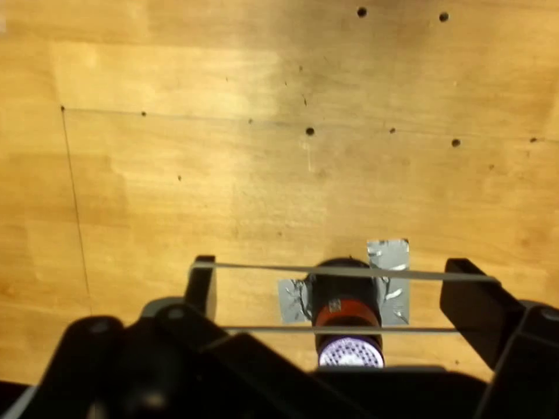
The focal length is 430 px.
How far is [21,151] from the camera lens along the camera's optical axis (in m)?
0.56

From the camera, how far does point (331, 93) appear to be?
497mm

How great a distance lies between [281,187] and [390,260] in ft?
0.54

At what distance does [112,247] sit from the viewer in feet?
1.94

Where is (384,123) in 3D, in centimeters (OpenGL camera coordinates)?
(12.0, 10.0, -50.4)

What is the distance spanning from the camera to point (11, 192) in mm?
580

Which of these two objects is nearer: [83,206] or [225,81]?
[225,81]

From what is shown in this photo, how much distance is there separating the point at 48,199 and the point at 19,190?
0.04 metres

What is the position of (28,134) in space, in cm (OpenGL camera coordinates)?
(-33.3, 10.0, -54.7)

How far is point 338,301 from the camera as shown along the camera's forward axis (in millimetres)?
479

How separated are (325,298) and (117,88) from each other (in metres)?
0.36

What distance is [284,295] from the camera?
1.882ft

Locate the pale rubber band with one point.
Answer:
(347, 330)

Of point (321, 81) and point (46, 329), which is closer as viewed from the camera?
point (321, 81)

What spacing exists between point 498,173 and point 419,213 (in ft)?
0.32

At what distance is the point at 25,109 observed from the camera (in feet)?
1.76

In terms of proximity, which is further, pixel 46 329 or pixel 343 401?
pixel 46 329

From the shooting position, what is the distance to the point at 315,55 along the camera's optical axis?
484 mm
